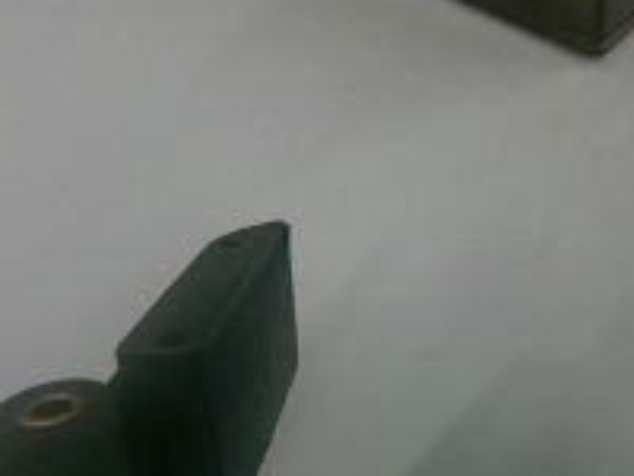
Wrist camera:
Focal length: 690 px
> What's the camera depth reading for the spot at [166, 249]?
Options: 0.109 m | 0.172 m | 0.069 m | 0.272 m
0.172 m
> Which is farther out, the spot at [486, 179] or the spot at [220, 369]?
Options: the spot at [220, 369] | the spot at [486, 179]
the spot at [486, 179]
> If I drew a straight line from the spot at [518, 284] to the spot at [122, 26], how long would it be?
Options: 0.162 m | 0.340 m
0.162 m
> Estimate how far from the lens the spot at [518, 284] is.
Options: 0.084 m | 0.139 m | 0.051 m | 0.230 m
0.139 m
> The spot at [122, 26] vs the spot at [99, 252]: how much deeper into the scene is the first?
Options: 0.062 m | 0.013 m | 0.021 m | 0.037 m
0.062 m
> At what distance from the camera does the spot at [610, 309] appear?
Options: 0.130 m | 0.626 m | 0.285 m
0.130 m
